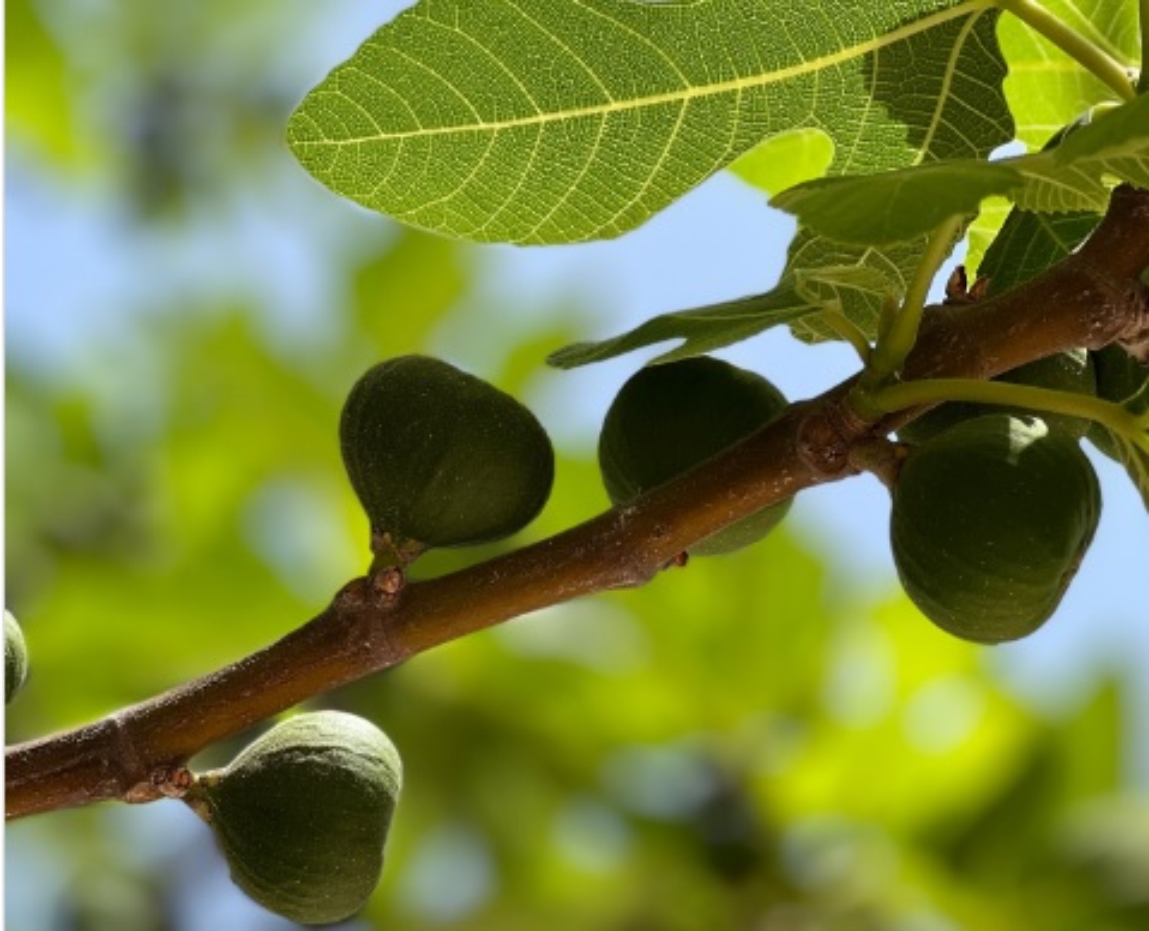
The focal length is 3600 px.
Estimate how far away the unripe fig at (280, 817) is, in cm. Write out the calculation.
Edges: (184, 798), (399, 798)
Actual size ~ 3.2 cm
Size in pixels = 399 - 184 = 215 px
Distance from the camera = focal length * actual size / size in pixels = 3600 * 3.2 / 215 = 53.6 cm
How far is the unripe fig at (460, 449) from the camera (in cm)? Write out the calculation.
Edges: (352, 489), (545, 430)
Actual size ~ 3.0 cm
Size in pixels = sqrt((545 - 352)**2 + (489 - 430)**2) = 202 px
Distance from the camera = focal length * actual size / size in pixels = 3600 * 3.0 / 202 = 53.5 cm
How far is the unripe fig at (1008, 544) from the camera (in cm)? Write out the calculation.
Edges: (995, 413), (995, 645)
Actual size ~ 3.2 cm
Size in pixels = 645 - 413 = 232 px
Distance from the camera = focal length * actual size / size in pixels = 3600 * 3.2 / 232 = 49.7 cm
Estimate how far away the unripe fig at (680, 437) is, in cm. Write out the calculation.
Edges: (694, 357), (694, 556)
Actual size ~ 3.0 cm
Size in pixels = 556 - 357 = 199 px
Distance from the camera = focal length * actual size / size in pixels = 3600 * 3.0 / 199 = 54.3 cm
